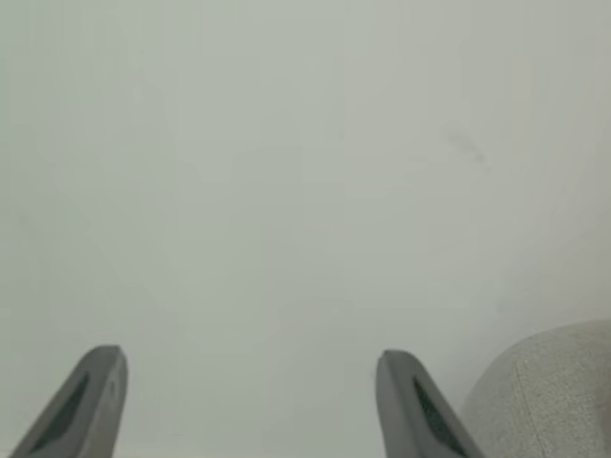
1. Are the camera and the surface at (199, 294) separated by more than 290 mm?
Yes.
2. is the surface at (78, 432) behind the surface at (0, 185) depth-wise
No.
3. In this photo, does the surface at (555, 60) lie less than 400 mm from the point the shot was taken from?
No.
4. What depth would a depth sensor at the camera report for the surface at (231, 240)?
Approximately 609 mm.
5. So is the surface at (585, 296) further from the camera than 950 mm, would you say?
No.
6. So how far away from us is the surface at (521, 275) in this picture?
Approximately 593 mm.
